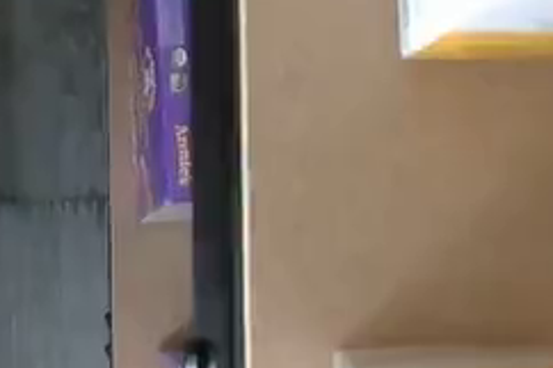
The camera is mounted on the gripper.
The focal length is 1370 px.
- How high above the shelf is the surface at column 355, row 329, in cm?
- Approximately 0.0 cm
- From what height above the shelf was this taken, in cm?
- Approximately 24.5 cm
